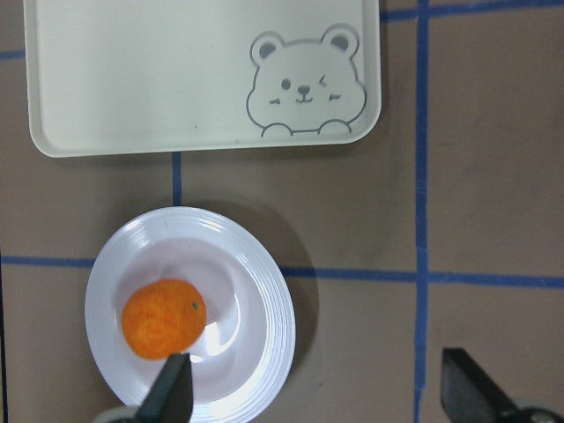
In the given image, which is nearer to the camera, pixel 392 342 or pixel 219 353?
pixel 392 342

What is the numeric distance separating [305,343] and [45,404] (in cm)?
33.2

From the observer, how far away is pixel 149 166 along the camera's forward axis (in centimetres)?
43.4

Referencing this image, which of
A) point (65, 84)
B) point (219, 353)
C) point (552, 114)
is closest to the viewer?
point (552, 114)

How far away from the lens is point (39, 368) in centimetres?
48.4

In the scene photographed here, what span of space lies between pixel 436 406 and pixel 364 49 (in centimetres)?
33.4

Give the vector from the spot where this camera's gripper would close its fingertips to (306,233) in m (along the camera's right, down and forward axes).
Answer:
(0.010, -0.036, 0.238)

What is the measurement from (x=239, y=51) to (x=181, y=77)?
6.7 cm

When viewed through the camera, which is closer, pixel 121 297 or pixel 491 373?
pixel 491 373

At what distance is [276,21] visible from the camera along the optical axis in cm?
39.2

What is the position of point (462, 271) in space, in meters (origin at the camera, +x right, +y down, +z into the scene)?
(0.159, 0.054, 0.366)

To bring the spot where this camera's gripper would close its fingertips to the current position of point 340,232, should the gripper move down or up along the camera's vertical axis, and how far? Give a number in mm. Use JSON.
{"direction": "up", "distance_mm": 38}

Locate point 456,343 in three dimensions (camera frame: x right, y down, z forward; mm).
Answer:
(156, 119, 370)

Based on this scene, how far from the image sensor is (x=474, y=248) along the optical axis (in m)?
0.362

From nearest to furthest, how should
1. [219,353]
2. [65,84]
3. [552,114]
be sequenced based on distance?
[552,114] → [219,353] → [65,84]

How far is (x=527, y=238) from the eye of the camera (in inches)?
13.86

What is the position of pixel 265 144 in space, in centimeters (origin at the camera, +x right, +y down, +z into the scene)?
(-1.8, -6.5, 39.9)

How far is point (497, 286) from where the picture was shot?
1.180ft

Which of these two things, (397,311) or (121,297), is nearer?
(397,311)

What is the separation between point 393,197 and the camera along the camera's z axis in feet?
1.236

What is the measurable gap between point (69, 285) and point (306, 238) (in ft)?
0.924

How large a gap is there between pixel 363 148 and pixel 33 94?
368 mm

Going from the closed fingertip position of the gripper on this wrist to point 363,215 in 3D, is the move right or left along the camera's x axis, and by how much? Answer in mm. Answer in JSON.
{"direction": "right", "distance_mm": 63}

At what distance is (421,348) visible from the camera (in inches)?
14.86

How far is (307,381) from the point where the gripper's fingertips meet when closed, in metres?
0.269

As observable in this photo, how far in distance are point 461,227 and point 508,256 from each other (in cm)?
4.6

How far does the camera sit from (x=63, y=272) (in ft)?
1.537
